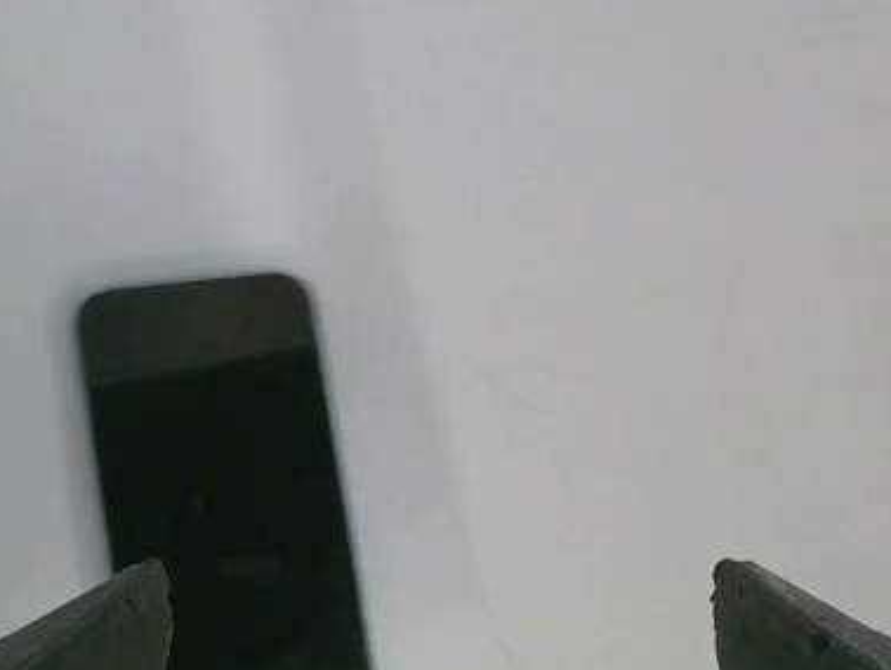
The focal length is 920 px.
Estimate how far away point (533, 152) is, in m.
0.30
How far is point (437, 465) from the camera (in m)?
0.29
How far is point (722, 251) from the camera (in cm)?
31.3
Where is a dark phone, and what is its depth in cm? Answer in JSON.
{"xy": [203, 371], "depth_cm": 26.6}
